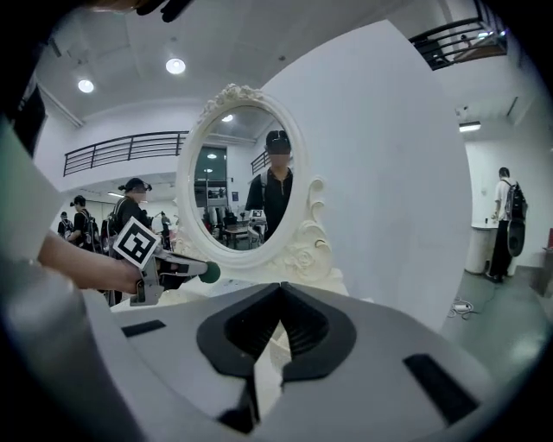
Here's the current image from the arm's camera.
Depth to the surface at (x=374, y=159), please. 43.2 centimetres.
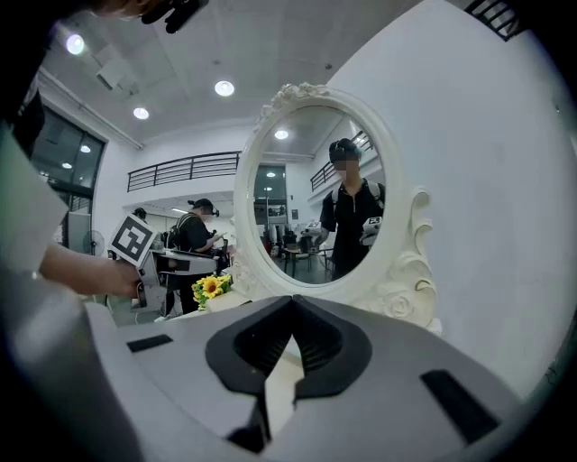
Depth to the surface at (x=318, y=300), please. 9.5 centimetres.
